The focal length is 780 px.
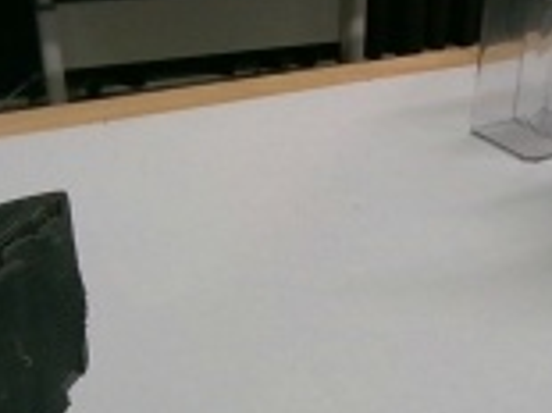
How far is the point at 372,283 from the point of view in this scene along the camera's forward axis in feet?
1.121

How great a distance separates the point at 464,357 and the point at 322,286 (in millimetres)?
73

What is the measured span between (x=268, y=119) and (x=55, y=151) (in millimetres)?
133

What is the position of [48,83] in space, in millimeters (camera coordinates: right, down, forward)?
(-493, -271, 1786)

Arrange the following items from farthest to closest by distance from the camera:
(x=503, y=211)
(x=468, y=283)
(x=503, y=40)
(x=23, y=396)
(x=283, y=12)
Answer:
(x=283, y=12)
(x=503, y=40)
(x=503, y=211)
(x=468, y=283)
(x=23, y=396)

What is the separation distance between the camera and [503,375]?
11.19 inches

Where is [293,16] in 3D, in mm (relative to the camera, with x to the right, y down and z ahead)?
(50, -481, 1960)

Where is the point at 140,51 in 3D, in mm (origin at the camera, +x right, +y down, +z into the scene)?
(-307, -362, 1862)

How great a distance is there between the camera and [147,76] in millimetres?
2329

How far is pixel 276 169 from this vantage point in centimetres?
44.8

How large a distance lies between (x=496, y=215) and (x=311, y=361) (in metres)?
0.155

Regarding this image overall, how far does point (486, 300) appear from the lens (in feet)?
1.079

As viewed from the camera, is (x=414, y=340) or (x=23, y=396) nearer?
(x=23, y=396)

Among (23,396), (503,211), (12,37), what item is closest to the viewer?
(23,396)

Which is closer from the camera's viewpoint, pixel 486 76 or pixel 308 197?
pixel 308 197

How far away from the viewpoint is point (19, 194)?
421 millimetres

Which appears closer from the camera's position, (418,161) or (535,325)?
(535,325)

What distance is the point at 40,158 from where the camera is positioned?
1.510 feet

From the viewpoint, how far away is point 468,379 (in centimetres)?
28.4

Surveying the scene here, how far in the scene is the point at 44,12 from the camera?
67.32 inches

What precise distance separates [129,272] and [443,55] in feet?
1.434

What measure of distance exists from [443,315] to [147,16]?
1.629 metres

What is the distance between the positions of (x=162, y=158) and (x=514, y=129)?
0.703ft
